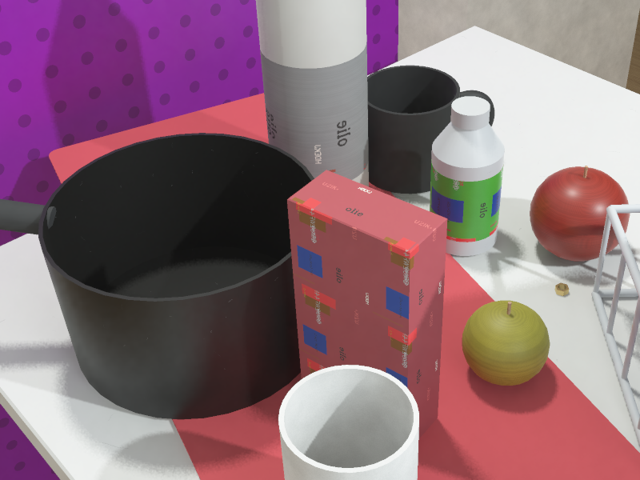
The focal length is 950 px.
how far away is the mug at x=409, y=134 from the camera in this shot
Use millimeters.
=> Approximately 836 mm
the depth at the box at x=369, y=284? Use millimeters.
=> Approximately 571 mm
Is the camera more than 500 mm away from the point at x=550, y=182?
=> Yes
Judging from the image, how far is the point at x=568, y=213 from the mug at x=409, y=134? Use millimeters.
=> Approximately 162 mm
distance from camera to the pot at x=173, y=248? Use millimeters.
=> Approximately 815 mm
